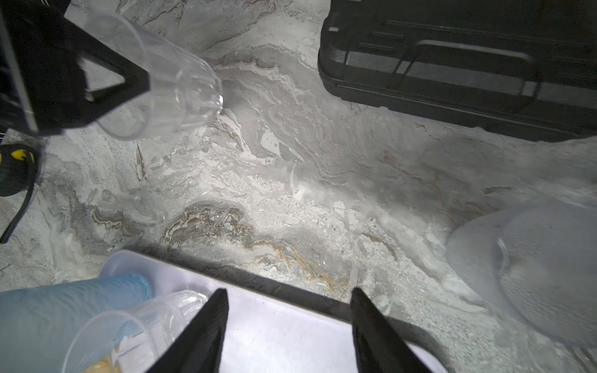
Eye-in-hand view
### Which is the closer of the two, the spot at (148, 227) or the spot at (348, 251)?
the spot at (348, 251)

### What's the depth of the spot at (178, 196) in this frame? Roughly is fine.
0.26 m

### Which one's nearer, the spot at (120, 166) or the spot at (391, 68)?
the spot at (391, 68)

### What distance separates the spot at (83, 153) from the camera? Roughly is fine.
0.30 m

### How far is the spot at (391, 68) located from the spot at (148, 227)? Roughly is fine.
0.31 m

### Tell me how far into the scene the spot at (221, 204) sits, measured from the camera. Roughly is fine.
0.25 m

